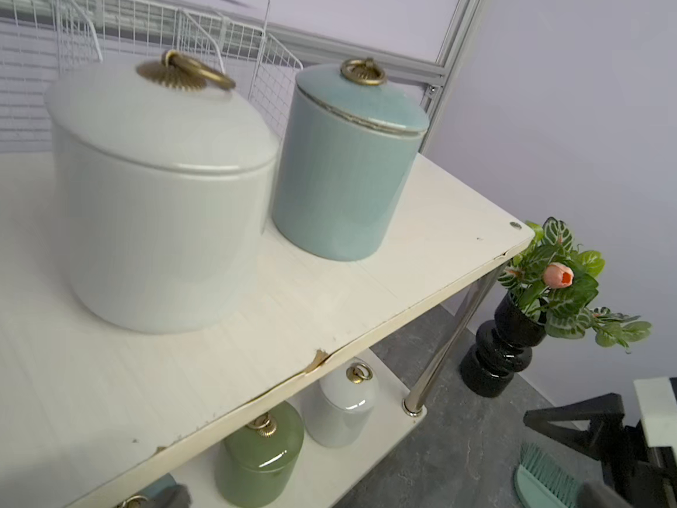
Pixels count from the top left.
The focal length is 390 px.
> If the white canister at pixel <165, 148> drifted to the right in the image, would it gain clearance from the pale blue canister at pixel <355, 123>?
no
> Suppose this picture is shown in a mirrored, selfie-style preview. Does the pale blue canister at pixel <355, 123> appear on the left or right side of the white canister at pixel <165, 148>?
left
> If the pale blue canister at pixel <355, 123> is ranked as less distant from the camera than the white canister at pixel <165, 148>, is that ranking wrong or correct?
wrong
